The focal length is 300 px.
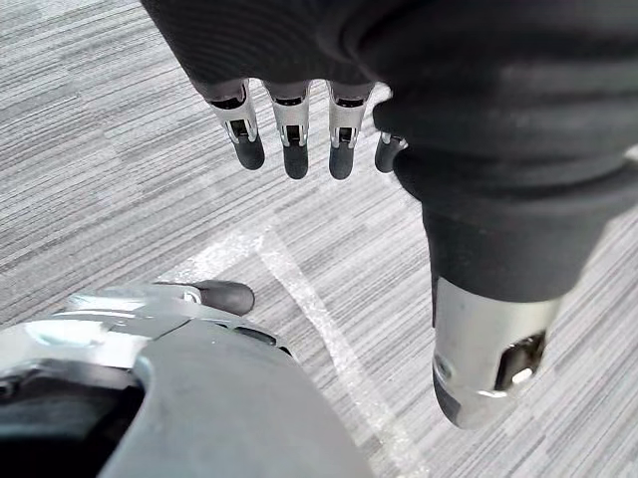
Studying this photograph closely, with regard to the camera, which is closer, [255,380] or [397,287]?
[255,380]

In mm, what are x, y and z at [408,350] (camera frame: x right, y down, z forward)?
(169, 213, 630)

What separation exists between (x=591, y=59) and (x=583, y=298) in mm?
967

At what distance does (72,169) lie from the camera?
50.9 cm

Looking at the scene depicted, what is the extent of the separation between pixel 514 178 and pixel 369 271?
571mm

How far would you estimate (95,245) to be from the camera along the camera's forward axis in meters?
0.503

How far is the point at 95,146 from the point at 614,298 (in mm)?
1232

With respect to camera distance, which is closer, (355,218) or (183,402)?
(183,402)

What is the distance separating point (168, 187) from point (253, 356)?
0.455 metres

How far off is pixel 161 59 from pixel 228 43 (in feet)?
2.094

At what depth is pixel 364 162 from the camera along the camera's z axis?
63.9 centimetres

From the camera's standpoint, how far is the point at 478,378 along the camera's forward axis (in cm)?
8.1

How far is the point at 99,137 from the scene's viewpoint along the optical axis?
524 mm

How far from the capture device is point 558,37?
0.041m

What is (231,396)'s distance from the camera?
0.139 m

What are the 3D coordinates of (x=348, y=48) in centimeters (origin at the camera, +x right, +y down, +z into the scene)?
(0.4, -4.2, 6.3)

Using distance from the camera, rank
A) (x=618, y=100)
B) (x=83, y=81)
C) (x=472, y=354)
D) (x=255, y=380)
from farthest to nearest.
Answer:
(x=83, y=81)
(x=255, y=380)
(x=472, y=354)
(x=618, y=100)

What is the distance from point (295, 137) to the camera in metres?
0.168

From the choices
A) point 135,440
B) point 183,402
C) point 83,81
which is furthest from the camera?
point 83,81

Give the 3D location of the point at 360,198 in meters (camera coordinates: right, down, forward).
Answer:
(0.069, -0.104, 0.629)

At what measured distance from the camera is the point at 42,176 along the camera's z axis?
1.631 feet

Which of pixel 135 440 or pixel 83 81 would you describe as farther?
pixel 83 81

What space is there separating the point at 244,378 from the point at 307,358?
17.24 inches
